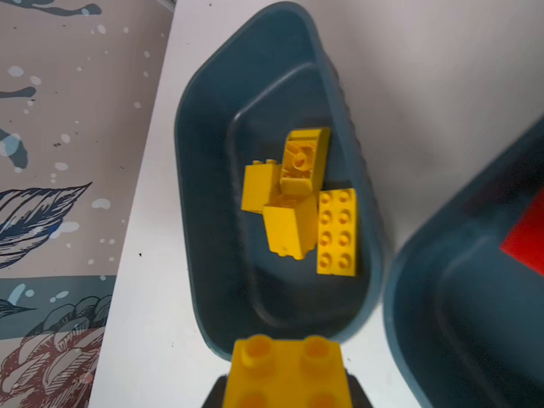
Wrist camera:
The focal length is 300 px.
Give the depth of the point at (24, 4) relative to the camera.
40.4 cm

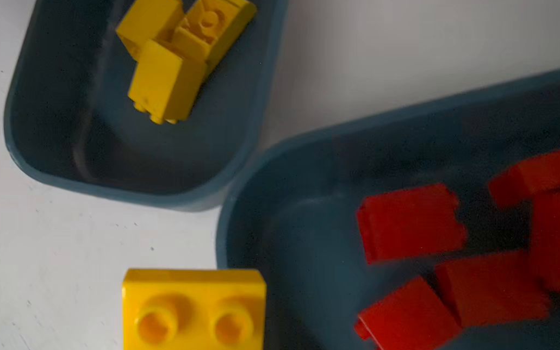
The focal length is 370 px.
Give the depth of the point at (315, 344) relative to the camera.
21.6 cm

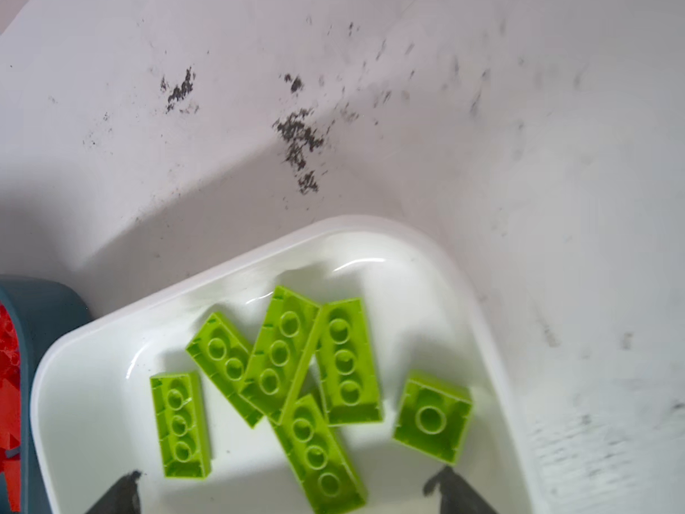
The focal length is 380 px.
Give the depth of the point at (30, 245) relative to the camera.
27.0 cm

